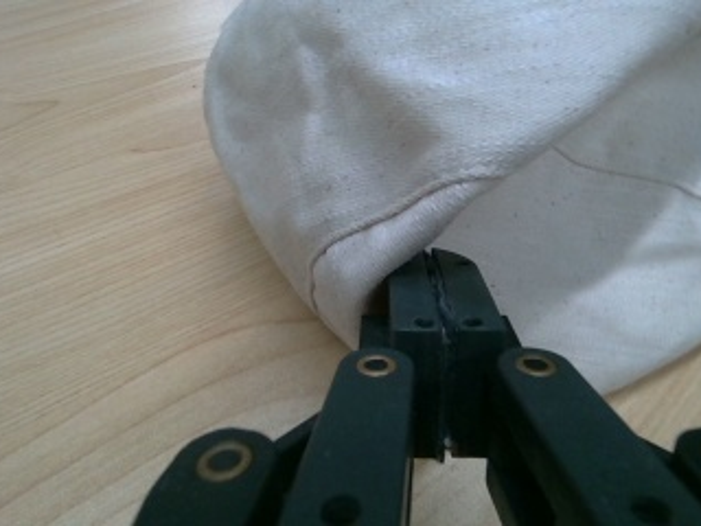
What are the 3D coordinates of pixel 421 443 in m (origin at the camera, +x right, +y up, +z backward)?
(0.012, -0.030, -0.079)

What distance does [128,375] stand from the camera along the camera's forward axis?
0.463 ft

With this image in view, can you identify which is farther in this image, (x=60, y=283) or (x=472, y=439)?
(x=60, y=283)

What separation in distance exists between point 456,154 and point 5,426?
0.137 m

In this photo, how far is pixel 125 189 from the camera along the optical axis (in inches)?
7.37

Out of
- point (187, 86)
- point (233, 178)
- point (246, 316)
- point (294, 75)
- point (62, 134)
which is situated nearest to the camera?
point (294, 75)

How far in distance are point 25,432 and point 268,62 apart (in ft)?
0.378

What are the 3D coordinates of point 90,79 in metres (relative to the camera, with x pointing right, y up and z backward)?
(-0.122, 0.087, -0.231)

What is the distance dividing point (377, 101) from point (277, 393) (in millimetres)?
88

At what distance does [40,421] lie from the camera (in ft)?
0.436

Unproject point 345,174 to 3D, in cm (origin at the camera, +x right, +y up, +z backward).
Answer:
(-0.1, 1.7, -9.2)

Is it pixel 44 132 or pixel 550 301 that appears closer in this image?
pixel 550 301

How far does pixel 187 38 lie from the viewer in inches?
10.14

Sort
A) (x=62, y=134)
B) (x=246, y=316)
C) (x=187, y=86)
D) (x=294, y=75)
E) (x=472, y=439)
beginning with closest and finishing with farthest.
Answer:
(x=472, y=439) → (x=294, y=75) → (x=246, y=316) → (x=62, y=134) → (x=187, y=86)

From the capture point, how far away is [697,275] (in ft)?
0.538

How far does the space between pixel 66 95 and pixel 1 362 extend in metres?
0.135

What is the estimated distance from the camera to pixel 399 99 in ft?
0.277

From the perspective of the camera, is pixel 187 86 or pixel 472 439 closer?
pixel 472 439

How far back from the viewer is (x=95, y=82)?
23.1 centimetres

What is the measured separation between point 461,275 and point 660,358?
0.088 meters

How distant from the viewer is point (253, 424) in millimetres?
133

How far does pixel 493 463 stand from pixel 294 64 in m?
0.086

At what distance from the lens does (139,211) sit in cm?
18.1
